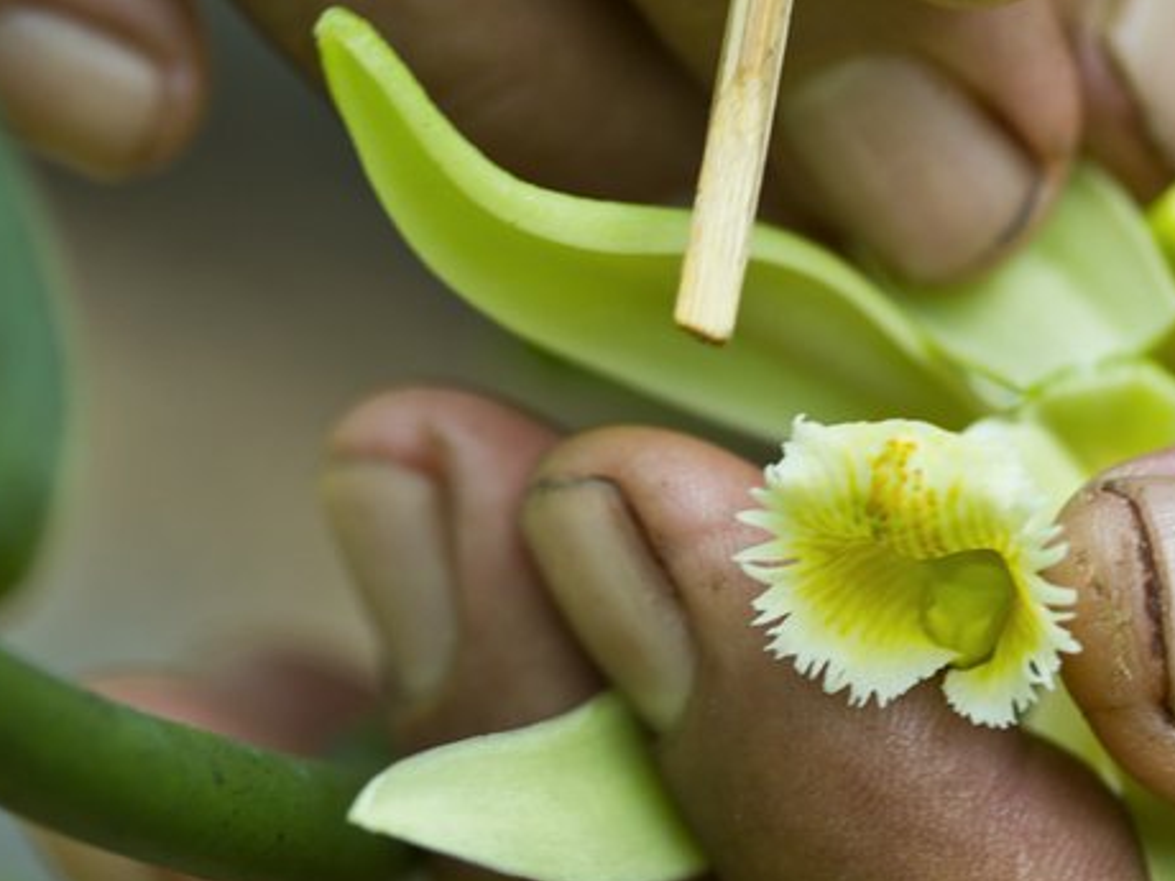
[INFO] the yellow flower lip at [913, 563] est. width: 1.6 cm
